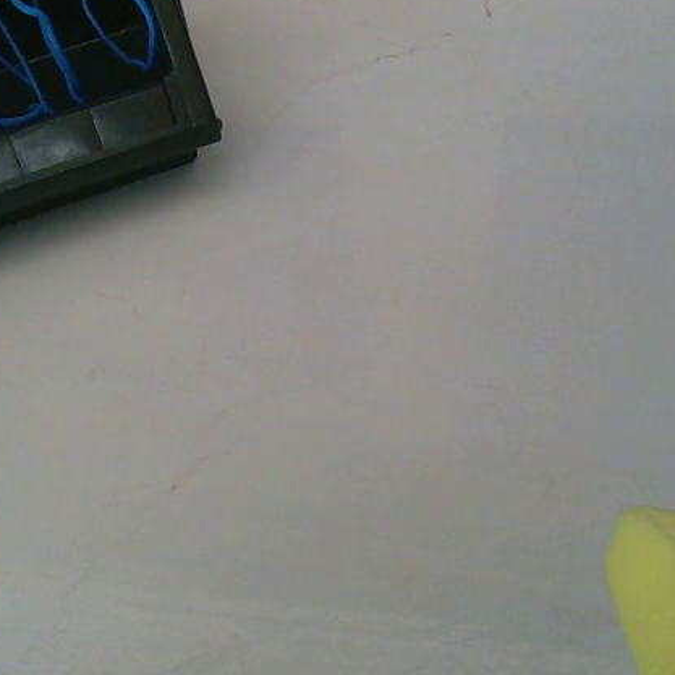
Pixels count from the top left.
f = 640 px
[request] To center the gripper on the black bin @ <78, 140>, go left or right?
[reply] Left, judging by the image.
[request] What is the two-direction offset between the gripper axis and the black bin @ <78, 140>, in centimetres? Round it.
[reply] It's 8 cm to the left and 2 cm up.
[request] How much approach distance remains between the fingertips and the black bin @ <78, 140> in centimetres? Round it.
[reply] Around 17 cm to go.
